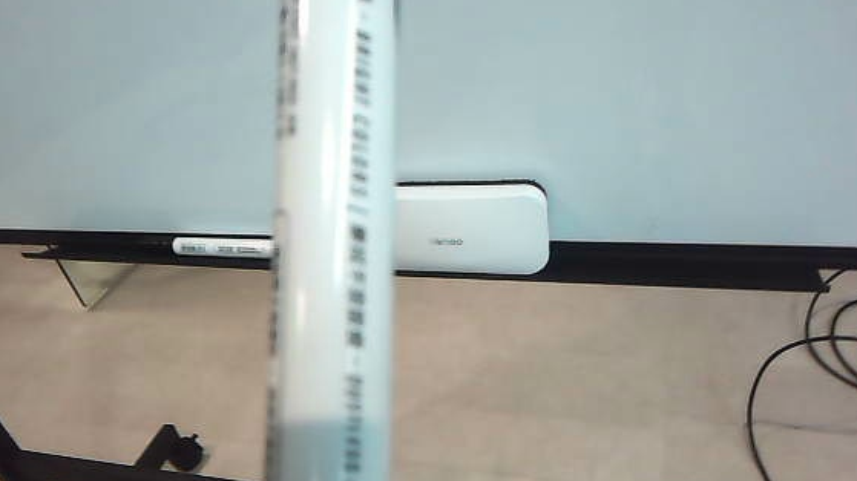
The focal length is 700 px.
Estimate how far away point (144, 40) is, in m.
0.468
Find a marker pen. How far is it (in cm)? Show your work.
Pixel: (336, 285)
Opposite edges: (274, 299), (392, 301)
Span in pixels = sqrt((392 - 274)^2 + (301 - 299)^2) = 118 px
Actual span ≈ 1.4 cm
Depth = focal length * actual span / span in pixels = 700 * 1.4 / 118 = 8.3 cm
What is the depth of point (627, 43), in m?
0.374
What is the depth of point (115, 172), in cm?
55.5
